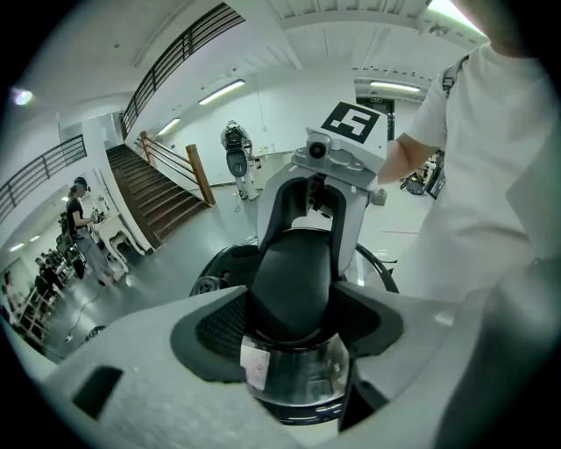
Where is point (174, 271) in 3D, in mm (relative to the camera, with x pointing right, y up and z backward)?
(-1327, -592, -1279)

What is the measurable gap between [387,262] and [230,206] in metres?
2.687

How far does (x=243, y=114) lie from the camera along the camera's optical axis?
250.3cm

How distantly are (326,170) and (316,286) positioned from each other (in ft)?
0.397

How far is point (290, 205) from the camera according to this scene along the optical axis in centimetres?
17.3

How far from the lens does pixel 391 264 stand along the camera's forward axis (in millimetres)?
1229

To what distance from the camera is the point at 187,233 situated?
6.153 ft

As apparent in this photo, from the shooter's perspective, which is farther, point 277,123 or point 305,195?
point 277,123

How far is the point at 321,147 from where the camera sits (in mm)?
128

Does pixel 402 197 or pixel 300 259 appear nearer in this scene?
pixel 300 259

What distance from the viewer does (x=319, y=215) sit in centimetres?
224.6

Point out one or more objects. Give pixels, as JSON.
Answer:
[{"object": "lid", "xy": [299, 381]}]

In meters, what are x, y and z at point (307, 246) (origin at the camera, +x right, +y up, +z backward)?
(0.020, -0.021, -0.112)

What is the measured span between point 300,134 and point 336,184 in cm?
298.8

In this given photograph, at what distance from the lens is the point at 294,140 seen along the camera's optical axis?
2600mm

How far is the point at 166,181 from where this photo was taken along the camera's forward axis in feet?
8.116

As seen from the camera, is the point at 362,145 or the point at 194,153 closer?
the point at 362,145

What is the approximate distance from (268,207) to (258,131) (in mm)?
3334
